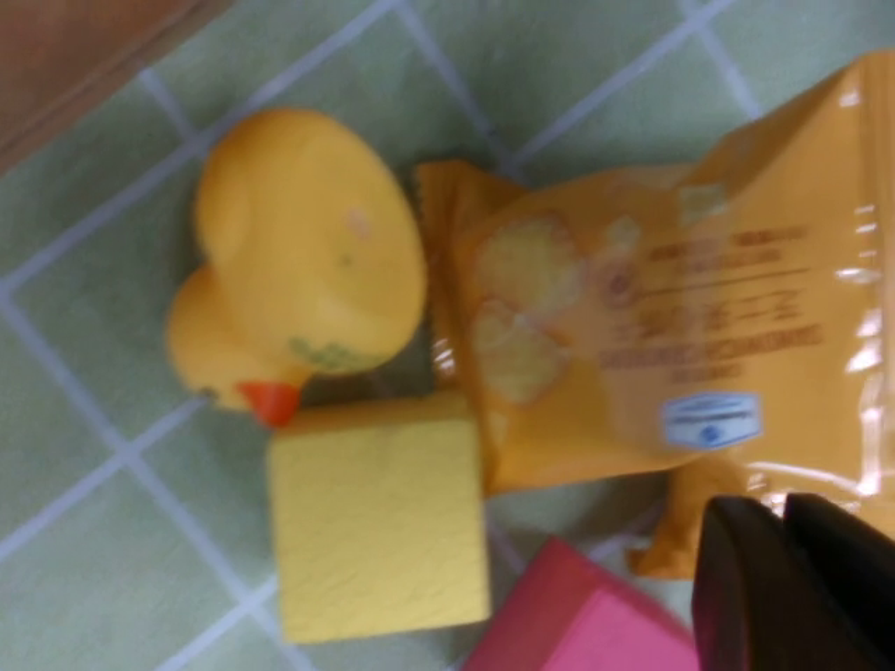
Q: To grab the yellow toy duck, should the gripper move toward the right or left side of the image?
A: left
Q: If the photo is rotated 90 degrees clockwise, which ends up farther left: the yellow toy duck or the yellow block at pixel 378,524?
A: the yellow block
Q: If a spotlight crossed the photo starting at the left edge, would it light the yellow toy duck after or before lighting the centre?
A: before
